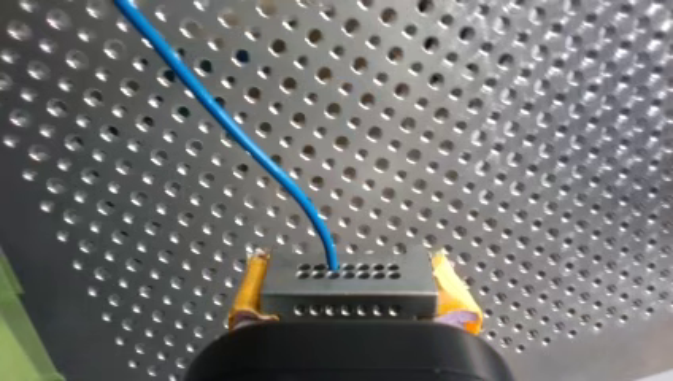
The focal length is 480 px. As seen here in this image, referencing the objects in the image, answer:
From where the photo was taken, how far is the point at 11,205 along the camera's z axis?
271 mm

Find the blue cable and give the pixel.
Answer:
(240, 138)

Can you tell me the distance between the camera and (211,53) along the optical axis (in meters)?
0.25

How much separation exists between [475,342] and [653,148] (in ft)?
0.95

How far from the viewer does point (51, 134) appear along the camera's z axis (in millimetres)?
260

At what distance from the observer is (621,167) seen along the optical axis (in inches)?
12.06

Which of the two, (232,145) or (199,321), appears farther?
(199,321)

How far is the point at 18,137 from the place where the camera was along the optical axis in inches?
10.10

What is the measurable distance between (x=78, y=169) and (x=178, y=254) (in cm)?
7.4

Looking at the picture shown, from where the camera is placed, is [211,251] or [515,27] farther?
[211,251]

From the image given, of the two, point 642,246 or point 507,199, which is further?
point 642,246

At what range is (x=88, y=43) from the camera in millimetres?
243

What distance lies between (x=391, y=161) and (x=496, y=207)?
0.255 feet

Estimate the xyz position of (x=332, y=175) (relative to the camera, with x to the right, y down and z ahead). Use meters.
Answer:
(-0.004, -0.017, 0.286)

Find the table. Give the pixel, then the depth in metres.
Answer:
[515,119], 0.285 metres

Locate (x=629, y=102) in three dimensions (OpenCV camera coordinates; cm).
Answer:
(17.5, -6.1, 28.9)

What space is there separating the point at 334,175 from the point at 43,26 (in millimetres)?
168

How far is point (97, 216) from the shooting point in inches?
10.99

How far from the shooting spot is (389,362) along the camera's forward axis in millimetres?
76

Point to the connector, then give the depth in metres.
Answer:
(349,296), 0.108 metres
